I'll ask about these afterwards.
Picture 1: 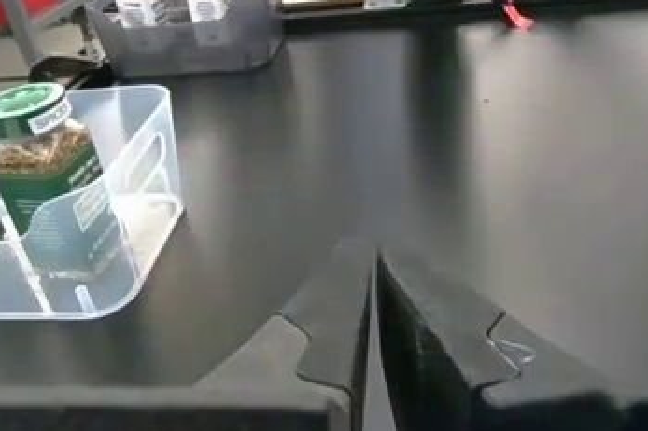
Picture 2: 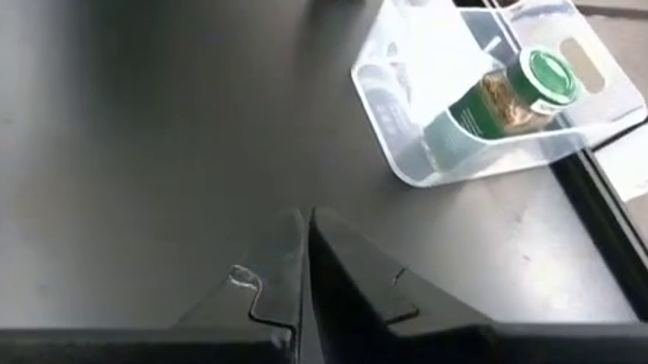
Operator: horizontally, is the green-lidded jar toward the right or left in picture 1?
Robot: Left.
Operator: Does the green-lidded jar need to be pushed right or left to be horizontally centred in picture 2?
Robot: Left.
